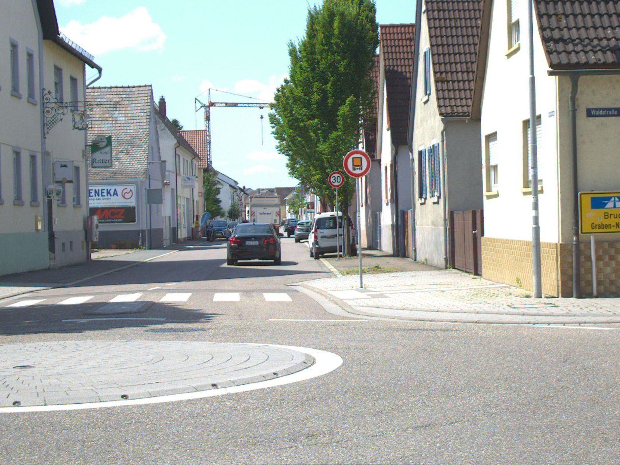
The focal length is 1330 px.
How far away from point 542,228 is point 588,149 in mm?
3041

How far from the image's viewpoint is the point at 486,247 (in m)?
31.6

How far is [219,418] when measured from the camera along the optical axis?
9.72 m

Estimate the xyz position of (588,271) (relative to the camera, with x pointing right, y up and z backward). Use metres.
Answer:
(4.59, -0.63, -21.78)

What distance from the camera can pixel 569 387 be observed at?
1108 cm

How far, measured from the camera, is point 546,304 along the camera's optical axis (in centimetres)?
2072

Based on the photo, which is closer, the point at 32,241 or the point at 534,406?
the point at 534,406

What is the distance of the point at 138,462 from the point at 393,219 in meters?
48.0

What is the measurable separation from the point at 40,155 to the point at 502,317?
2665cm

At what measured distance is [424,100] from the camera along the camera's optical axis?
42.6m

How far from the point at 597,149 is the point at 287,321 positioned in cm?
630

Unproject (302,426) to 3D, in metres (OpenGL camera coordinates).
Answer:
(-0.05, -1.35, -9.34)

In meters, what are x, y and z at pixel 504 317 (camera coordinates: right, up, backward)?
(2.86, -1.24, -19.46)

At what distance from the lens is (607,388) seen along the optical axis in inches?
435

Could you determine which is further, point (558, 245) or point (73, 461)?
point (558, 245)

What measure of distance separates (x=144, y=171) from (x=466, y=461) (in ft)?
218

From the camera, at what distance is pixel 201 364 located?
41.3 feet

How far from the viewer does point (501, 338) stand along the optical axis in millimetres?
15641

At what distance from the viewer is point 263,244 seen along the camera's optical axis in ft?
148

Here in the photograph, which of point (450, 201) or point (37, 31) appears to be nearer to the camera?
point (450, 201)

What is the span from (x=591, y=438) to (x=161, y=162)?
66336 mm

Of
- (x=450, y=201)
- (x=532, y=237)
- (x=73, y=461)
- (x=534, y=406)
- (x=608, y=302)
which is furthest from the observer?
(x=450, y=201)

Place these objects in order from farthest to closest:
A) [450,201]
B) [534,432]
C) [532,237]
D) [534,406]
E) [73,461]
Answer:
[450,201]
[532,237]
[534,406]
[534,432]
[73,461]
